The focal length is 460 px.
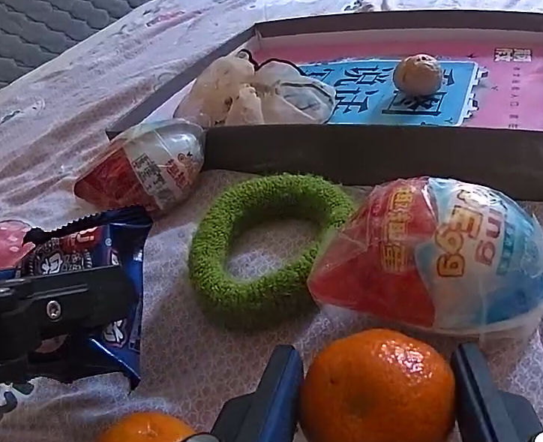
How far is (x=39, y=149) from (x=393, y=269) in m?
0.39

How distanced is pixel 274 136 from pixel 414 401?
0.575 ft

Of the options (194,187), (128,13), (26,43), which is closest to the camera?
(194,187)

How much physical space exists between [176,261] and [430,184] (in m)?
0.13

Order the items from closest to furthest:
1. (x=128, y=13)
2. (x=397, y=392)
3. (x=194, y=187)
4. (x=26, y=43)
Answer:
(x=397, y=392) < (x=194, y=187) < (x=26, y=43) < (x=128, y=13)

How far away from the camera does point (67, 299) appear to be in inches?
4.98

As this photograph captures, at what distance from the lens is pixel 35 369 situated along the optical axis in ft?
0.49

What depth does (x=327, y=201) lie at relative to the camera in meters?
0.19

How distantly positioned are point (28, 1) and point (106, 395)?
888mm

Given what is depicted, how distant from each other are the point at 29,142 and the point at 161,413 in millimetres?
400

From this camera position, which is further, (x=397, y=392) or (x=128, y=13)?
(x=128, y=13)

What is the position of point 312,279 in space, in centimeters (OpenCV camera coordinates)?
(1.3, 1.9, 14.8)

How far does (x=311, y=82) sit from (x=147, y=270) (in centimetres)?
15.6

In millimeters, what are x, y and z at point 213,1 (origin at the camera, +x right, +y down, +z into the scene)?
(-113, -364, 710)

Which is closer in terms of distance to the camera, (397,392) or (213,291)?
(397,392)

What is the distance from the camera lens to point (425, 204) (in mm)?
128

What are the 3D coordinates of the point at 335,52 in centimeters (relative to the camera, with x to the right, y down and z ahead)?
(5.4, -15.5, 40.3)

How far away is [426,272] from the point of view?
0.12 metres

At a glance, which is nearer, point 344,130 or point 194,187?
point 344,130

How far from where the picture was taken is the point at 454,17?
357 mm

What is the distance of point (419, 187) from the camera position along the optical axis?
0.13 metres

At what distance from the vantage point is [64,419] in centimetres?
17.1

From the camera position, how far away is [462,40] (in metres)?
0.36
